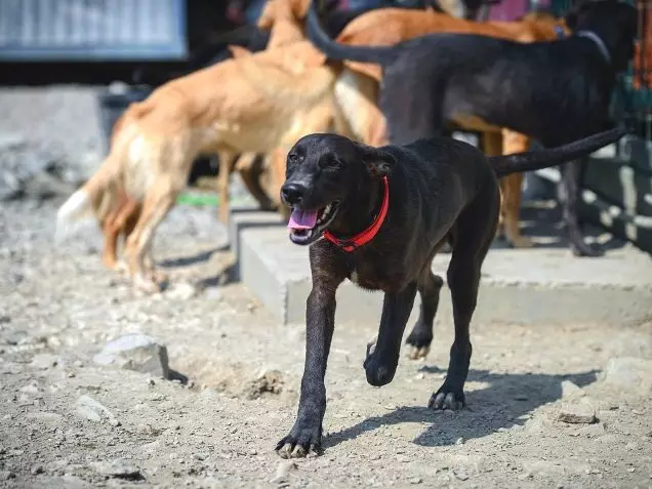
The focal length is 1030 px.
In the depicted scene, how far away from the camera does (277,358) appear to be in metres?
5.68

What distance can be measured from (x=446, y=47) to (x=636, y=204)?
5.95 ft

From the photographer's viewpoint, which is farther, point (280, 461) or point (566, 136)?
point (566, 136)

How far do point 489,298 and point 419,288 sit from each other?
1.34 meters

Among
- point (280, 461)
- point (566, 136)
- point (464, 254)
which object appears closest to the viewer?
point (280, 461)

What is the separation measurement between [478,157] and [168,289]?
3.39 m

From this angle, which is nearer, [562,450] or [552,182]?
[562,450]

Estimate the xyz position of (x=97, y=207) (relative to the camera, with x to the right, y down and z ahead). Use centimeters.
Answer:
(-176, -28, 799)

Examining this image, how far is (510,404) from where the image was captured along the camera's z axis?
4901 mm

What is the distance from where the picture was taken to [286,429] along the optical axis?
4.40m

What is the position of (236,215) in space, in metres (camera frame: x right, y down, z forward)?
(-0.78, -0.25, 9.03)

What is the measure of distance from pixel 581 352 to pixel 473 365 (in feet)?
2.41

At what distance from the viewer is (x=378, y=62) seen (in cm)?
732

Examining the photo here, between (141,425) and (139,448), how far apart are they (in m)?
0.28

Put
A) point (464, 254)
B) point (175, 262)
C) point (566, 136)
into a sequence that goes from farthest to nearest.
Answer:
point (175, 262) → point (566, 136) → point (464, 254)

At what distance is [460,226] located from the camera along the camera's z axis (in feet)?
16.1

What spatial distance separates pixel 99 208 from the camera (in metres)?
8.00

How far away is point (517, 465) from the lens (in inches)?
158

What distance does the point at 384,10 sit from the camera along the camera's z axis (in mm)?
8150

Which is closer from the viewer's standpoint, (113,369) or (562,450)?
(562,450)

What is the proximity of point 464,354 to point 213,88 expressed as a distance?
12.2ft

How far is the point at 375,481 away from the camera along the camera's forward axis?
3.82m

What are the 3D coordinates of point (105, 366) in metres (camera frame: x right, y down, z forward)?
(-1.12, 0.62, 5.24)
